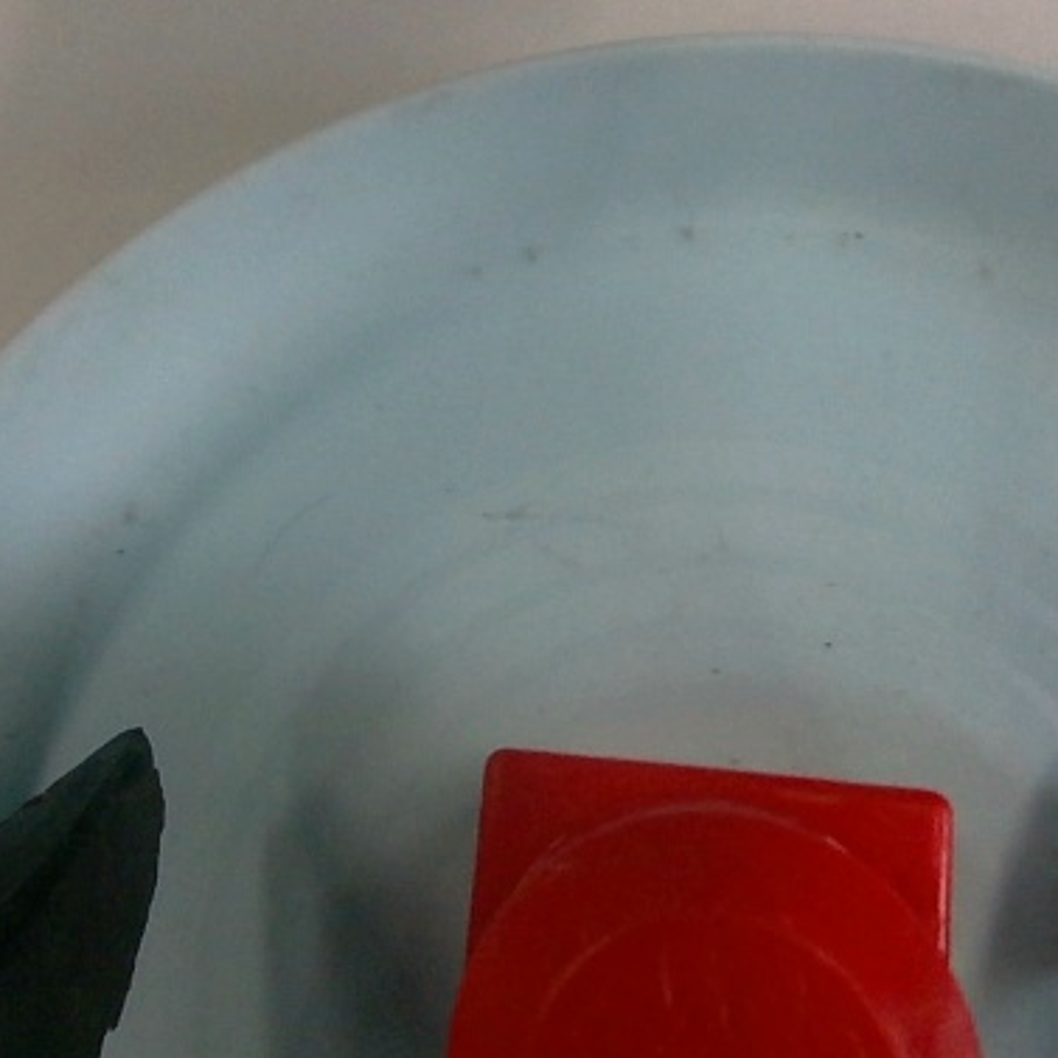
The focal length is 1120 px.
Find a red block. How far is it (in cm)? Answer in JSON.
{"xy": [717, 975], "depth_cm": 6.9}
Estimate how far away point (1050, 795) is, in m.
0.105
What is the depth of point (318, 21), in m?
0.132
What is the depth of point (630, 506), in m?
0.114
